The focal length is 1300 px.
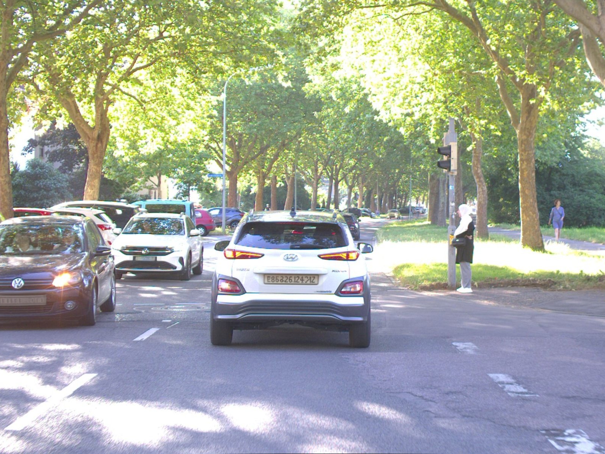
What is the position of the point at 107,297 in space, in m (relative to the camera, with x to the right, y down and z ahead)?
(-2.64, 0.94, 17.57)

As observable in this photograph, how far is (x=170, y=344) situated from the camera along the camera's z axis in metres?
15.0

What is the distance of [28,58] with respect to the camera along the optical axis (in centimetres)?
3688

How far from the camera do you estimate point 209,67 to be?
1602 inches

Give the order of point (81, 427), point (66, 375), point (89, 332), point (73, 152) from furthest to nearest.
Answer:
point (73, 152), point (89, 332), point (66, 375), point (81, 427)

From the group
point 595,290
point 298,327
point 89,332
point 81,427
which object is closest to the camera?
point 81,427

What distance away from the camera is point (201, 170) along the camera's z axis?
71.5 meters

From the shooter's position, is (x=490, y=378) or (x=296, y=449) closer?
(x=296, y=449)

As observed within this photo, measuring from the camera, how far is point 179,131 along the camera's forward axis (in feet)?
167

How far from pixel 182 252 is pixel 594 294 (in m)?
9.26

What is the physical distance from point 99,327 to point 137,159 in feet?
111

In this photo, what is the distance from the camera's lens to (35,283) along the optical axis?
647 inches

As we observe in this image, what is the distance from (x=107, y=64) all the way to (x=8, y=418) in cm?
3096

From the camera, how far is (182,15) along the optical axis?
3768cm

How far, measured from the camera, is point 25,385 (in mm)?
11538

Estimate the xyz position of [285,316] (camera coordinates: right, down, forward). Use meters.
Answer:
(-0.18, 0.93, 13.65)

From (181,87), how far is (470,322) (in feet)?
105

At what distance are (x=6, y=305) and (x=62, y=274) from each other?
32.1 inches

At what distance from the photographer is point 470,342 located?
15700 millimetres

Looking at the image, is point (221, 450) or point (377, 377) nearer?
point (221, 450)

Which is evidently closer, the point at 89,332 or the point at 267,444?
the point at 267,444

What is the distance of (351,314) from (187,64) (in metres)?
35.7

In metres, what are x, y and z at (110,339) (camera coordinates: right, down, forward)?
(-2.31, 1.35, 15.63)
